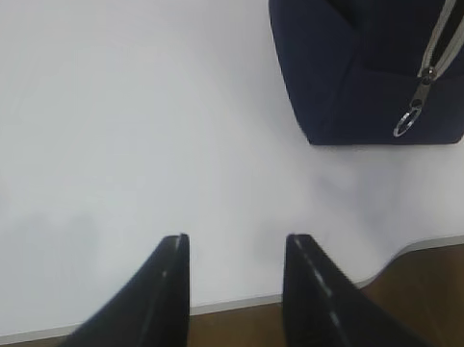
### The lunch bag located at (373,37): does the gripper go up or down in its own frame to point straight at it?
Up

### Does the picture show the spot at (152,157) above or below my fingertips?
Above

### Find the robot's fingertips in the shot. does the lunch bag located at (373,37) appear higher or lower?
Higher

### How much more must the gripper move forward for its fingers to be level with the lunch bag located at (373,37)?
22.0 cm

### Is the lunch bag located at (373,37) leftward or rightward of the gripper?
Right

